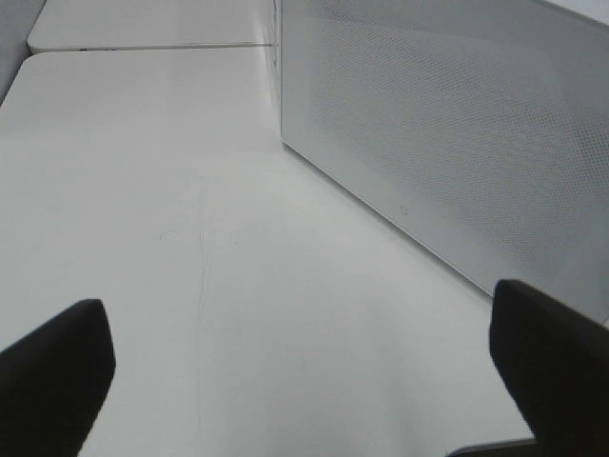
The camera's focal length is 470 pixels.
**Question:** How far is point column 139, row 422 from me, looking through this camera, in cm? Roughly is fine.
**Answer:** 35

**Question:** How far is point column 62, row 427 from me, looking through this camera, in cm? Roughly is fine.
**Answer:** 10

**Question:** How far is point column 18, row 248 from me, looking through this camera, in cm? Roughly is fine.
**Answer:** 45

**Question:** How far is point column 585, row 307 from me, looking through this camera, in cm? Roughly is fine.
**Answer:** 34

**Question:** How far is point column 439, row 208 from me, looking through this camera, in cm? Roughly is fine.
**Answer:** 41

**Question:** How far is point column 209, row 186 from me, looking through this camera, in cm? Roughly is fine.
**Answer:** 51

